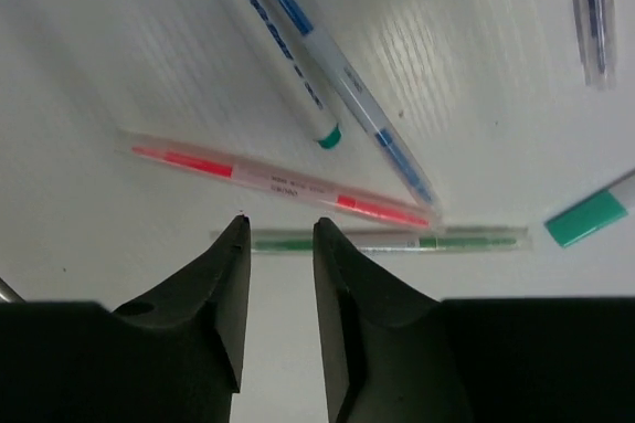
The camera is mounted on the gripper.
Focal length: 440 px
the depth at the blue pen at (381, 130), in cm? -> Depth: 17.8 cm.
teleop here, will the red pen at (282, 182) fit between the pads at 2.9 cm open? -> yes
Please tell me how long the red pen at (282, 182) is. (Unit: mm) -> It measures roughly 144 mm.
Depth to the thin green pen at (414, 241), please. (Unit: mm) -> 208 mm from the camera.
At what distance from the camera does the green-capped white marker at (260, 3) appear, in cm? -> It's 15.6 cm away.
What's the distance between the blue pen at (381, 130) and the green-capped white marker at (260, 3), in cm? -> About 6.9 cm, straight-line.
